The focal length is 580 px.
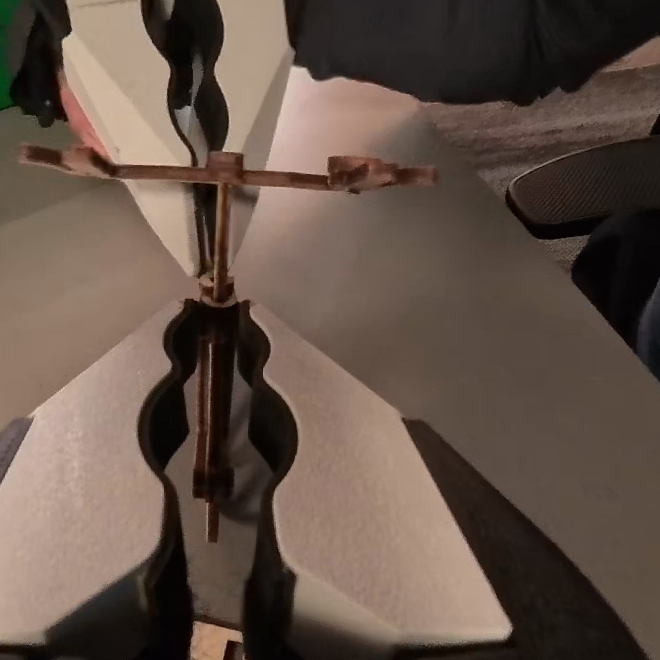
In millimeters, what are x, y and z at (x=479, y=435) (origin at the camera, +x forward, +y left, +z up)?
(218, -50, -39)

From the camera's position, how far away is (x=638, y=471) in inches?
8.39

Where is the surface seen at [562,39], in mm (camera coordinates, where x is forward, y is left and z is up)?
(327, -109, 142)

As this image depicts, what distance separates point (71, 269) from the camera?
0.876 ft

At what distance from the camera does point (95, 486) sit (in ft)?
0.250

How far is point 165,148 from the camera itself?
0.137 metres

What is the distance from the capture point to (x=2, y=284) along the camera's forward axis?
0.256 metres

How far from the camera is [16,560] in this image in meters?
0.064

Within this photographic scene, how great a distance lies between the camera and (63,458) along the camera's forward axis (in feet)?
0.263

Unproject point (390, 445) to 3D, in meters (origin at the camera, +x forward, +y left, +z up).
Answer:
(0.093, -0.008, -0.019)

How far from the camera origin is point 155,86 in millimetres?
141

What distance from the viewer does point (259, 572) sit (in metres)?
0.172
